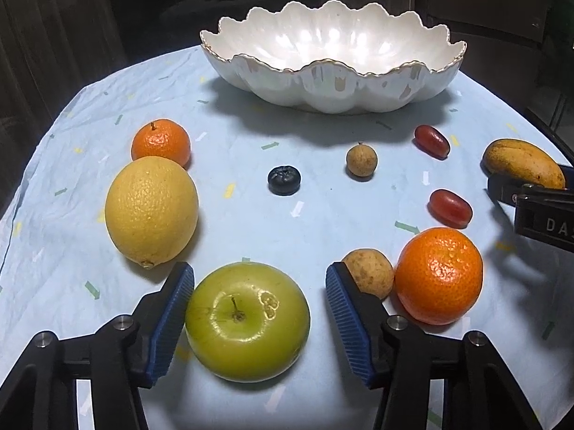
### If your gaze crosses the photo side to side and lands on the lemon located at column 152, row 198 earlier than the green apple, which edge is it heading toward, right or left?
Right.

### Should a centred tool travel towards or away from the right side of the frame to grab the lemon?
Away from.

### If the camera faces along -z, as in OpenGL, which would have the smaller z coordinate, the blueberry or the green apple?
The blueberry.

### If the blueberry were used as a stand-in for the size of the lemon, would that underestimate or overestimate the size of the lemon?
Underestimate.

### Which one is the better candidate to cover up the other by being placed over it, the green apple or the blueberry?
The green apple.

